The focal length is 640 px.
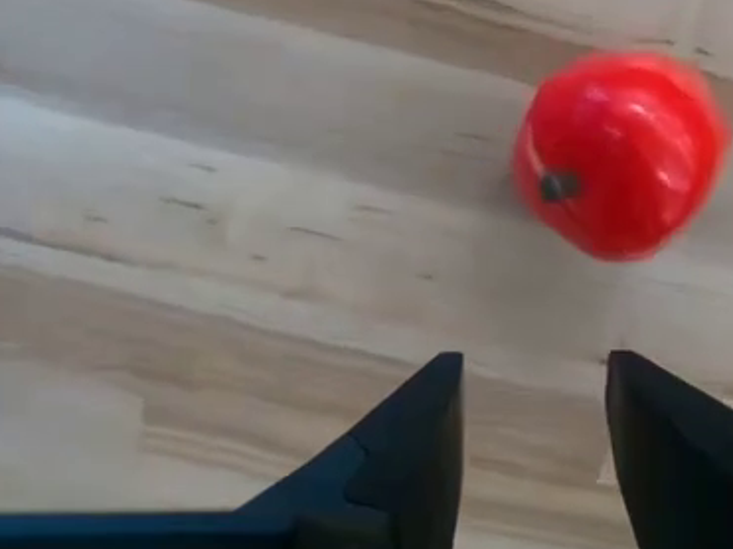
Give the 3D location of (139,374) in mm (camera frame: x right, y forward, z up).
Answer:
(-80, 249, -36)

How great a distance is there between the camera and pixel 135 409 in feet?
0.83

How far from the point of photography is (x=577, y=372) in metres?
0.22

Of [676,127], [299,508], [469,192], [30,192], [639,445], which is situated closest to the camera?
[299,508]

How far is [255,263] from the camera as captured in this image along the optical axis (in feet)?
0.76

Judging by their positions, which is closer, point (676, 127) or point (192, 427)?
point (676, 127)

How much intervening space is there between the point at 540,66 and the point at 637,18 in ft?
0.11

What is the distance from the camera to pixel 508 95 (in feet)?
0.67

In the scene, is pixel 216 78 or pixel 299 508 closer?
pixel 299 508

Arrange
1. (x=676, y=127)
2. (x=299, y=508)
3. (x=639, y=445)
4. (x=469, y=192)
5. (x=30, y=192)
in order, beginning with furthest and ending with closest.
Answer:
1. (x=30, y=192)
2. (x=469, y=192)
3. (x=676, y=127)
4. (x=639, y=445)
5. (x=299, y=508)

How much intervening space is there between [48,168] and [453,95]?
0.14 m

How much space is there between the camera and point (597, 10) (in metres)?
0.19

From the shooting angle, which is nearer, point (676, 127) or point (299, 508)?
point (299, 508)

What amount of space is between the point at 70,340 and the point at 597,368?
18.9cm

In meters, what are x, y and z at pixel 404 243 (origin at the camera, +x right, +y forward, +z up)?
(0.014, 0.221, 0.010)

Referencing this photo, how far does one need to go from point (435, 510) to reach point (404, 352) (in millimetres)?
155

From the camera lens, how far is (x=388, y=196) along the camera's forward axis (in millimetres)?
218

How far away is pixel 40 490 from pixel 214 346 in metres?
0.09

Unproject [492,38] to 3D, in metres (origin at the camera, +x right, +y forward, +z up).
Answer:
(0.040, 0.199, 0.075)

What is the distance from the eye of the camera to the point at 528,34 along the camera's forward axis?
0.648 ft

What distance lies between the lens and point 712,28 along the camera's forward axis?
18.7cm

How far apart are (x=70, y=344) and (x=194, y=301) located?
0.161 ft

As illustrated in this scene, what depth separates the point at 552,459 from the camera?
0.23 metres
